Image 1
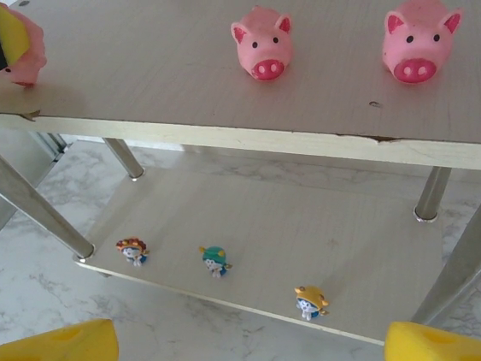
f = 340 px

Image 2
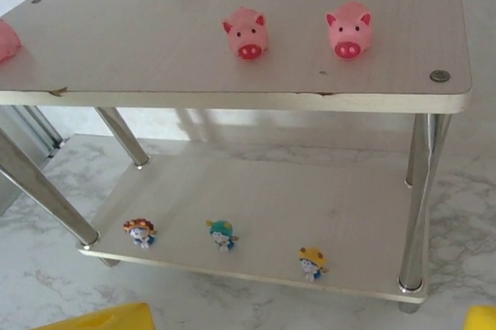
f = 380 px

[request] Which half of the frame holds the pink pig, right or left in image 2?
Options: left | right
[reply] left
